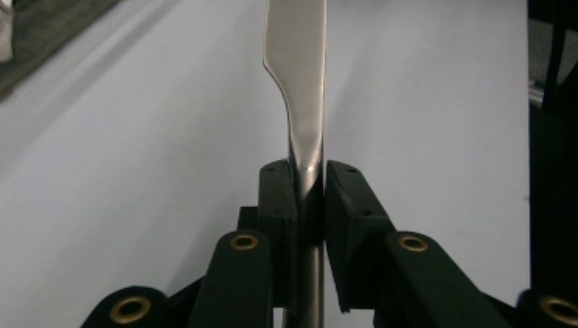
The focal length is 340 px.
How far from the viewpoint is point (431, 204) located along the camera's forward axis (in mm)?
165

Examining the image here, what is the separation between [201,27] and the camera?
214 mm

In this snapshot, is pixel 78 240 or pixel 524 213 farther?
pixel 524 213

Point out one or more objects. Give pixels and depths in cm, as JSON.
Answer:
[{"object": "knife", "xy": [299, 67], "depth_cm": 10.1}]

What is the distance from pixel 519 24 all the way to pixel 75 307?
1.057ft

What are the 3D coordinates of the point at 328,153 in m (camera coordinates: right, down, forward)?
(0.020, -0.005, 0.173)

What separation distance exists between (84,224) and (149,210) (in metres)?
0.03

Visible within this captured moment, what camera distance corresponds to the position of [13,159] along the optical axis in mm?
152

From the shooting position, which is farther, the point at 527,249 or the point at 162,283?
the point at 527,249

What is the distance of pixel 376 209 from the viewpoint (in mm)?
78

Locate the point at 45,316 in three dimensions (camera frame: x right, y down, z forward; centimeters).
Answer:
(-9.0, 5.7, 12.1)

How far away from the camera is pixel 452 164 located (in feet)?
0.59

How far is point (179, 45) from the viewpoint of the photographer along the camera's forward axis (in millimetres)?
203

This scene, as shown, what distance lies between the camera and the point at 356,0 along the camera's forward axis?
247 millimetres

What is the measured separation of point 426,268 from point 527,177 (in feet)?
0.51

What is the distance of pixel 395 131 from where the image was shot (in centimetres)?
18.6

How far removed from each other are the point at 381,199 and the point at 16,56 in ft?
0.64

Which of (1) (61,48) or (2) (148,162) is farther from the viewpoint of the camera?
(1) (61,48)
